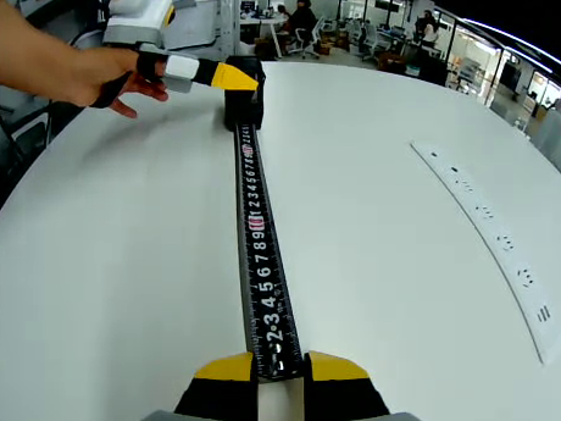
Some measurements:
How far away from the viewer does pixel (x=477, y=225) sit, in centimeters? ~19.9 centimeters
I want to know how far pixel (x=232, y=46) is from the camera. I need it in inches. ~36.6 inches
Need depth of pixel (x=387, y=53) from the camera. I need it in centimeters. ~383.0 centimeters
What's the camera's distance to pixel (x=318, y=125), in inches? ~12.2 inches
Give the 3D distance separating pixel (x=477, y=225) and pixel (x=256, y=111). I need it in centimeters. ~26.3 centimeters
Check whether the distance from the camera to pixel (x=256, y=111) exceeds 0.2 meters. Yes
